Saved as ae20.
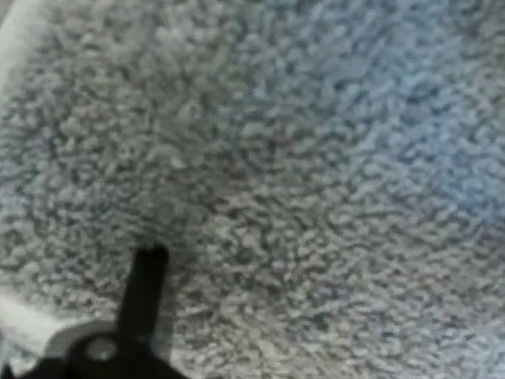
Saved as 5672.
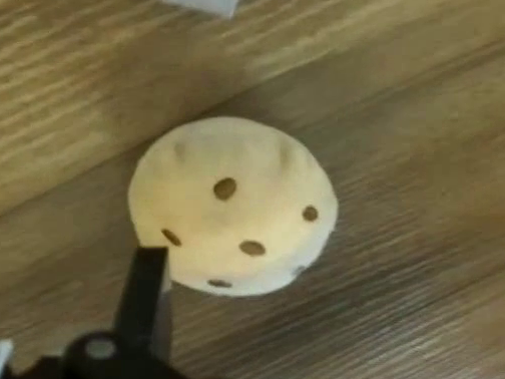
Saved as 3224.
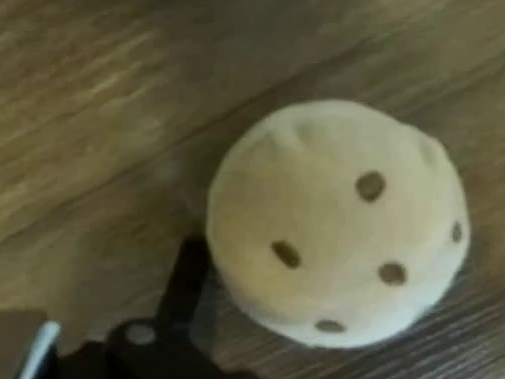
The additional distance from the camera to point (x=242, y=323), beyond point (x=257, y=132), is 4.1 cm.
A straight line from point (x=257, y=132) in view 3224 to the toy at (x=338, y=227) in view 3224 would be 2.4 cm long.
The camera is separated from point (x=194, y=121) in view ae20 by 14.5 cm.
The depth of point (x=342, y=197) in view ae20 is 15.3 cm.
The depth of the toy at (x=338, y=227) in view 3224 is 12.9 cm.
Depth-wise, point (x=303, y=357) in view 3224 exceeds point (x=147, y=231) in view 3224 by 2.9 cm.
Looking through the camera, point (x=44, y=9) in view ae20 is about 13.5 cm away.
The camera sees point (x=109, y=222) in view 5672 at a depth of 21.4 cm.
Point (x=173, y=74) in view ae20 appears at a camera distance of 14.0 cm.
